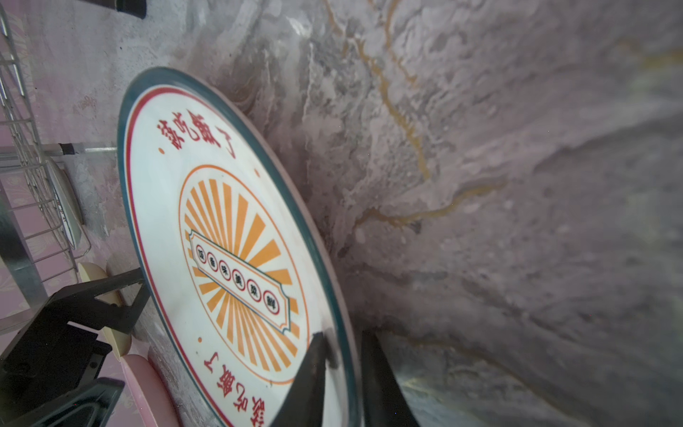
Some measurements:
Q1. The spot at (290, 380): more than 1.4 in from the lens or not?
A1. Yes

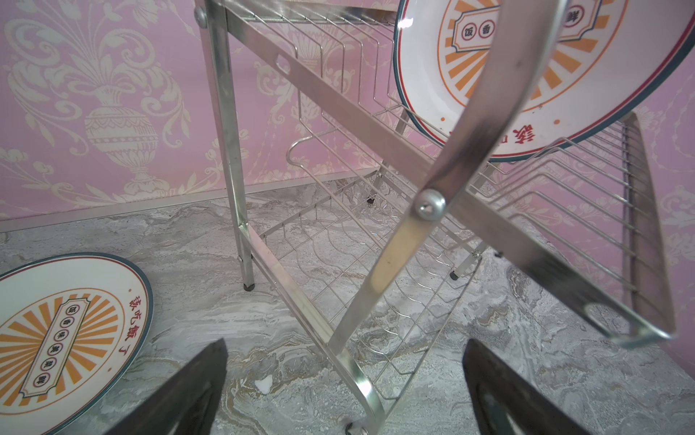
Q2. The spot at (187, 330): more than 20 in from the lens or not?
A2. No

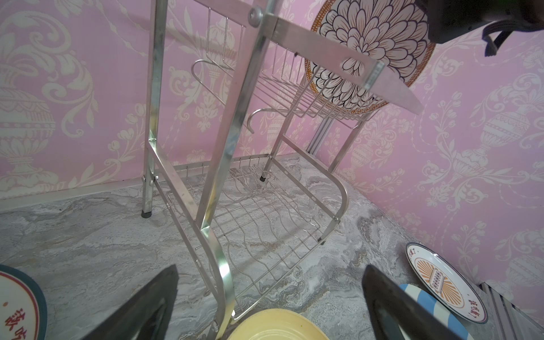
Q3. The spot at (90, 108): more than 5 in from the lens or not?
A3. Yes

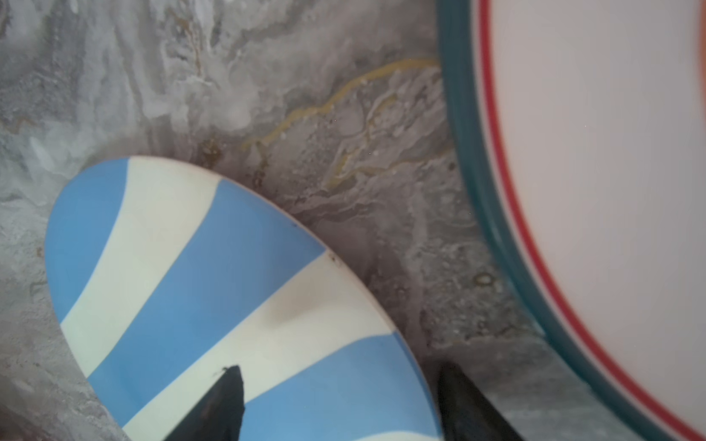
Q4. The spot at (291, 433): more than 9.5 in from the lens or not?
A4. No

